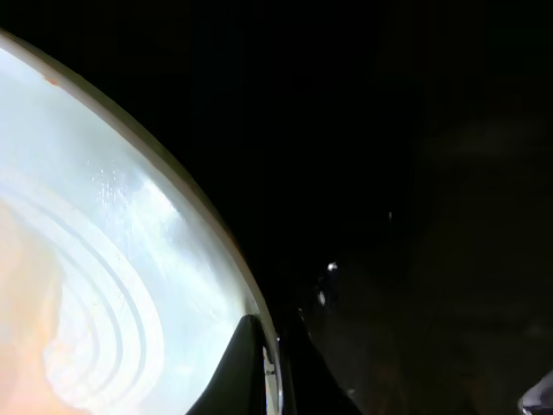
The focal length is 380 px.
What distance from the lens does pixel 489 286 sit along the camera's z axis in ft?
0.31

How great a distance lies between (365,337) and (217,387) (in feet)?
0.19

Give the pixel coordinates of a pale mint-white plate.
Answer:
(110, 259)

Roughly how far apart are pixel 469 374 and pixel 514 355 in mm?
13

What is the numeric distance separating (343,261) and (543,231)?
45 mm

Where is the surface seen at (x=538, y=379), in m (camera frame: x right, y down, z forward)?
(0.076, 0.050, 0.112)

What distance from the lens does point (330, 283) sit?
0.10 meters

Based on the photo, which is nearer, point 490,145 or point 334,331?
point 490,145

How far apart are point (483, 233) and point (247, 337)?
5.8 cm

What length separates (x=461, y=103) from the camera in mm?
74

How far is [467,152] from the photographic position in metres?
0.08

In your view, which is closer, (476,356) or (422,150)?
(422,150)

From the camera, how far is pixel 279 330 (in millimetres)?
86

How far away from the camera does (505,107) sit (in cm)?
7.3

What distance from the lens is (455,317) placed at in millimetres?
101

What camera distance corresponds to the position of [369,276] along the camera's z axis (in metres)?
0.10

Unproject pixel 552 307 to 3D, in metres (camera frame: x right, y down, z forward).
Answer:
(0.070, 0.025, 0.097)

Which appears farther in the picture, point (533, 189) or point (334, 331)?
point (334, 331)
